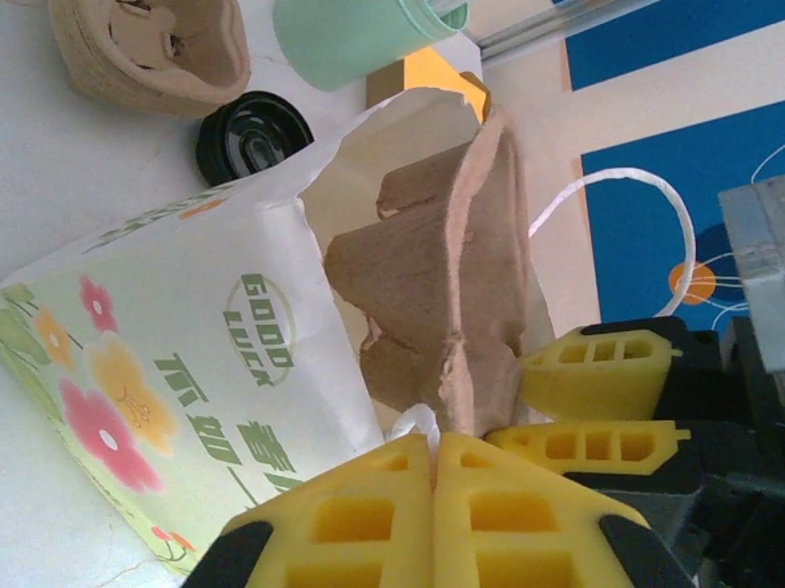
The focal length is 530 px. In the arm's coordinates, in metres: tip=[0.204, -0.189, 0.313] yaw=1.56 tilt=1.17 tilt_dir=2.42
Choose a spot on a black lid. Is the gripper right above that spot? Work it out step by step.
Black lid: pixel (258, 129)
Going straight down, the gripper lands: left of the image
Gap right in the image ~ 0.141 m
Gap up in the image ~ 0.242 m
Image right, in the arm's axes = (cos(yaw), sin(yaw)) = (cos(1.56), sin(1.56)) = (0.011, 1.000)
Image up, in the arm's axes = (-sin(yaw), cos(yaw)) = (-1.000, 0.011)
Move = gap right * image right + gap up * image up = 0.141 * (0.011, 1.000) + 0.242 * (-1.000, 0.011) = (-0.240, 0.144) m
Target = tip + move = (0.204, -0.189) + (-0.240, 0.144) = (-0.036, -0.045) m
Length of the move = sqrt((-0.240)**2 + 0.144**2) = 0.280 m
Lined up (within 0.02 m)? 0.280 >= 0.02, so no
